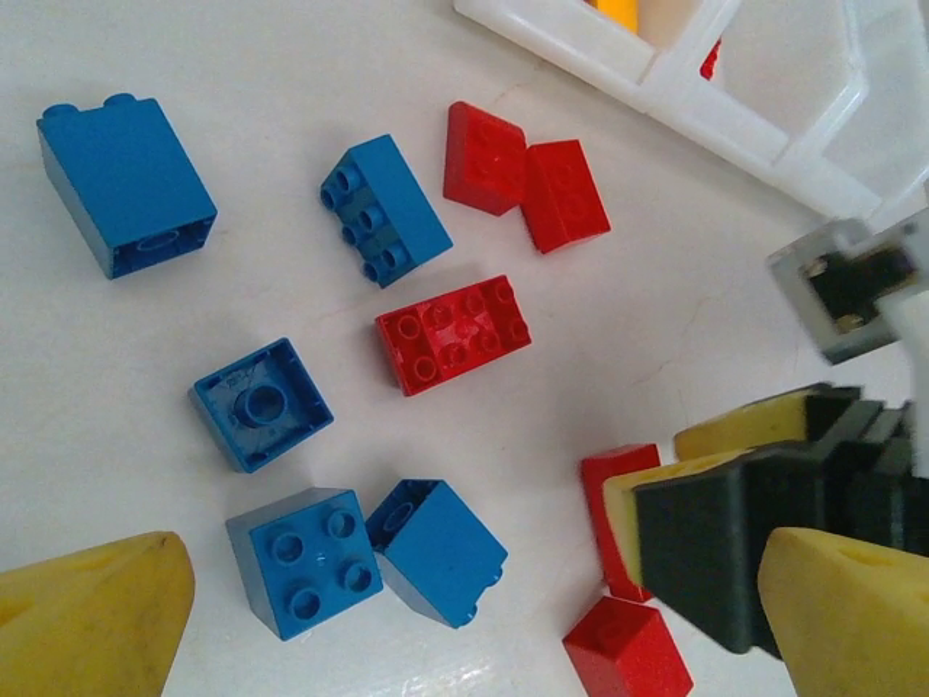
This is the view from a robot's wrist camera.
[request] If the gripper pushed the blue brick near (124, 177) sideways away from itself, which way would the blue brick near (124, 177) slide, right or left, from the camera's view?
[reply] left
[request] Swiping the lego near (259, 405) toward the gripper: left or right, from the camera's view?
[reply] right
